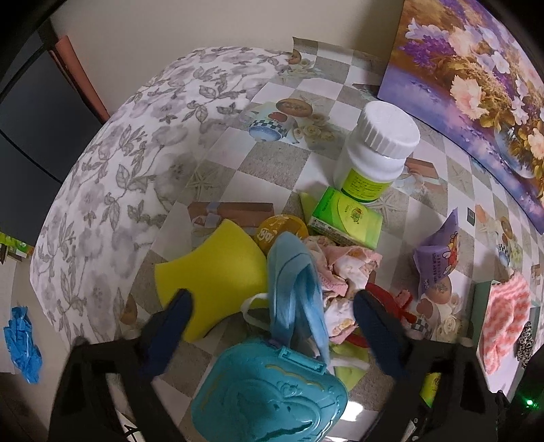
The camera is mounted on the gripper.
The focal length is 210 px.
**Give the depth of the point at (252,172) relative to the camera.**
0.225 metres

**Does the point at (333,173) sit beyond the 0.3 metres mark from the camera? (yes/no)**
no

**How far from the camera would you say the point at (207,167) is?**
0.231 metres

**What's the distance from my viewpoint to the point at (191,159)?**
0.236 metres

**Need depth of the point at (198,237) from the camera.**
0.205 metres

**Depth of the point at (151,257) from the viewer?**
0.200 metres

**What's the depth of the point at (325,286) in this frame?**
0.141 metres

